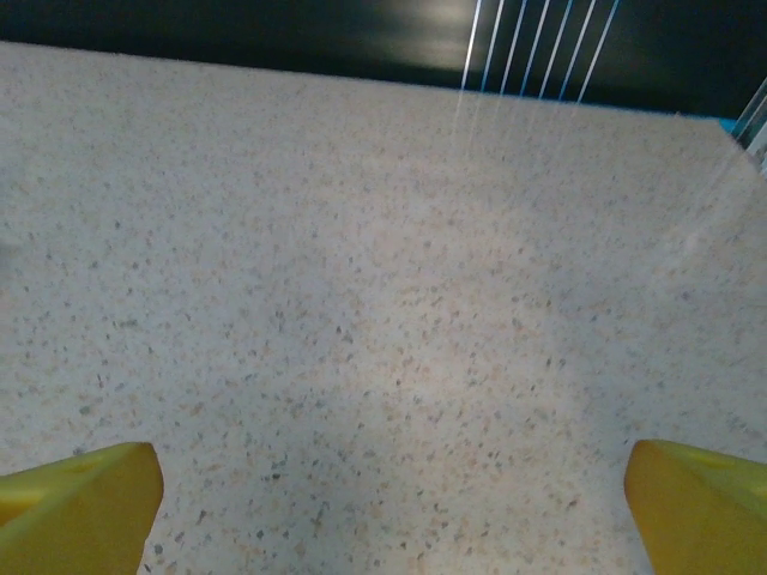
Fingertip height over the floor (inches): 3.6
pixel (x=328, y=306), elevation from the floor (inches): 0.0
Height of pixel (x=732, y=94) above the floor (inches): 0.9
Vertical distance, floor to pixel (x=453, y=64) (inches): 0.7
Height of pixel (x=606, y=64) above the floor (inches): 1.3
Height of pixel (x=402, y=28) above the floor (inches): 1.6
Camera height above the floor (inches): 7.1
